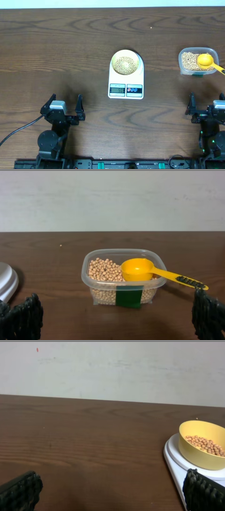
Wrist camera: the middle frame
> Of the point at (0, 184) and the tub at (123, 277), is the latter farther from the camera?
nope
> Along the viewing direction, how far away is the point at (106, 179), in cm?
52.3
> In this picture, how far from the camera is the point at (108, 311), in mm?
290
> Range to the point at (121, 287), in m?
0.252
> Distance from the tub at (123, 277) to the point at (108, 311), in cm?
6.9
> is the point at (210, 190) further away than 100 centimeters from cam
nope
